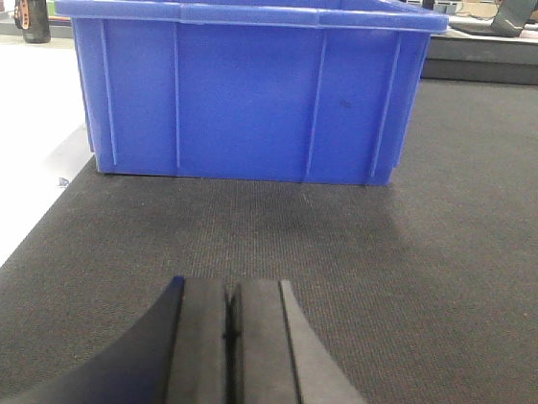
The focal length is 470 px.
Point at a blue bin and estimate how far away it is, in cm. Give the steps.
Position in the image: (246, 91)
Endpoints: (81, 93), (415, 93)
Apparent size = 415 − 81 = 334 px
Physical size ≈ 31.8 cm
Distance from the camera = focal length × physical size ÷ apparent size = 470 × 31.8 ÷ 334 = 44.7 cm
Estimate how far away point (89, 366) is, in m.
0.081
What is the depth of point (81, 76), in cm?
45.3
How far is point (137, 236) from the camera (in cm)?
39.4
